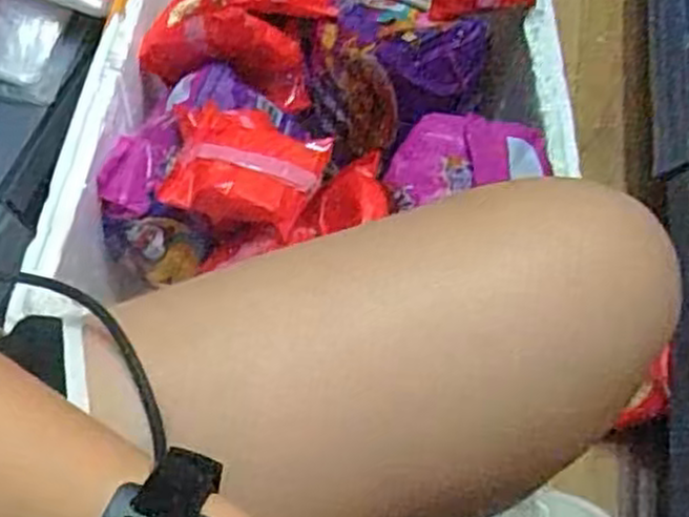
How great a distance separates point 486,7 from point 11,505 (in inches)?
26.68

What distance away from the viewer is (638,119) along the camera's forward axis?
112.2 centimetres

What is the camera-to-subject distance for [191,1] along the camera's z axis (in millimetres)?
782

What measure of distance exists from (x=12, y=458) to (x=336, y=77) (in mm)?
614

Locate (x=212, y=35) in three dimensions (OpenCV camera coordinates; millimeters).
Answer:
(-126, -213, 738)

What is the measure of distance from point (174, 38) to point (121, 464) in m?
0.554

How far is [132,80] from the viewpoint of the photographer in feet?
2.495

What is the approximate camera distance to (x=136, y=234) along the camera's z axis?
69.7 cm

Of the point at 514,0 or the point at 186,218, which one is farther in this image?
the point at 514,0

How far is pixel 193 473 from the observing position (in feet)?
0.935

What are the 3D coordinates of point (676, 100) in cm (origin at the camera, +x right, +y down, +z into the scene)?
(44.6, -21.5, 109.4)

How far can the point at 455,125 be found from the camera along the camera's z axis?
0.692 metres

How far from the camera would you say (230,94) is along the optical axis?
0.743 metres

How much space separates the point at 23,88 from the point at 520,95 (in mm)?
502

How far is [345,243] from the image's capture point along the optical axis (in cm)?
36.5

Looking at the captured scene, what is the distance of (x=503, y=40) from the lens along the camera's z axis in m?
0.790

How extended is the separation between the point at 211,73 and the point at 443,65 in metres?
0.232

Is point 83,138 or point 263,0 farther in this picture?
point 263,0

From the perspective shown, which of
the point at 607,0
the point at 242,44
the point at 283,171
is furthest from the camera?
the point at 607,0

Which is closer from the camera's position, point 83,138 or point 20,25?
point 83,138

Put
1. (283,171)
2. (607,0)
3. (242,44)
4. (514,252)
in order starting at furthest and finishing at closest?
1. (607,0)
2. (242,44)
3. (283,171)
4. (514,252)

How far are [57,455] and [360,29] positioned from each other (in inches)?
24.30

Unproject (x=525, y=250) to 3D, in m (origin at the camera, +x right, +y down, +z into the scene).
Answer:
(0.076, -0.004, 0.343)
